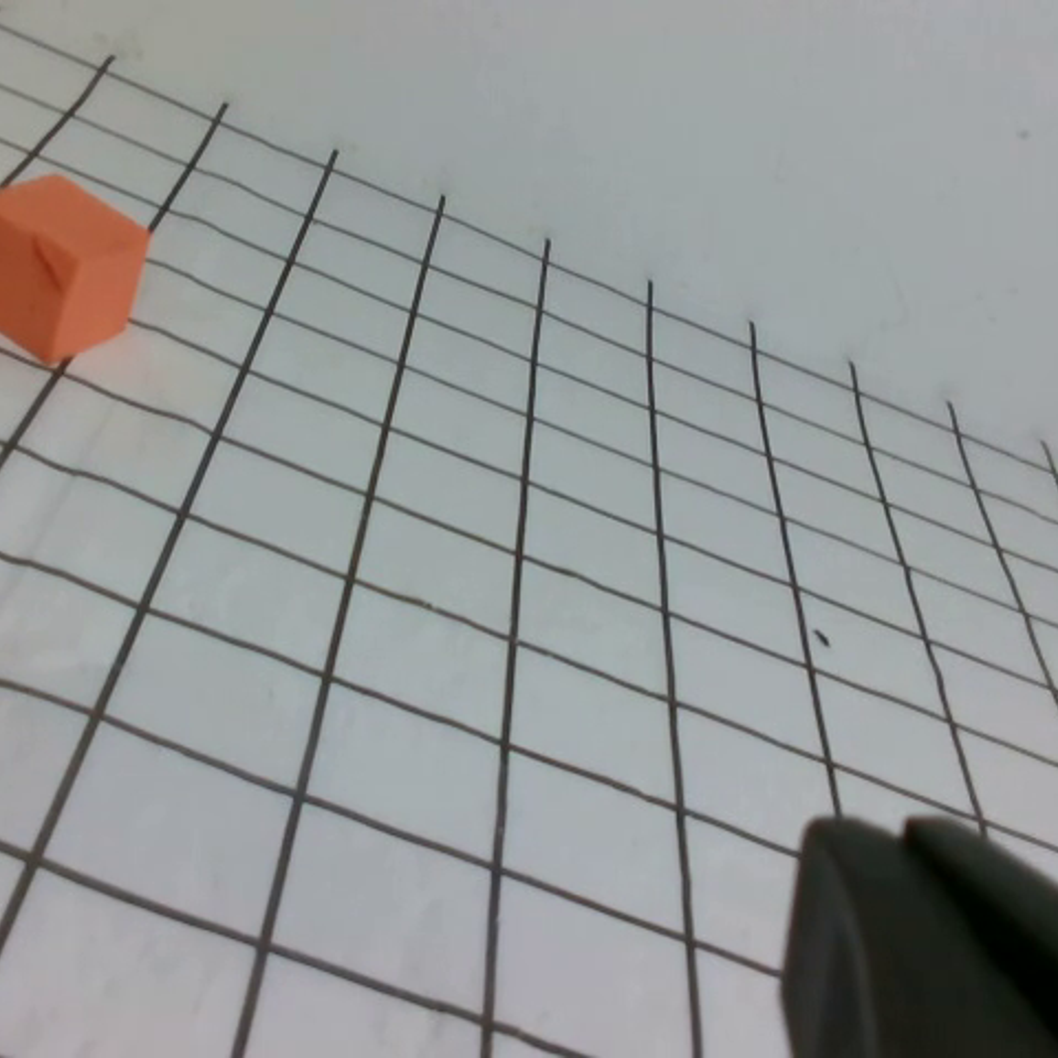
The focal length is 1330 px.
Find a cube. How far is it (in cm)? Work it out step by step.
Location: (54, 258)
Opposite edges: (5, 334), (93, 197)
Apparent span = sqrt((93 - 5)^2 + (334 - 197)^2) = 163 px
Actual span ≈ 4.1 cm
Depth = focal length * actual span / apparent span = 1330 * 4.1 / 163 = 33.5 cm
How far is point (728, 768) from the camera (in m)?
0.312
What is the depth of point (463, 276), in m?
0.431
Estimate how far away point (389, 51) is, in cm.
43.9
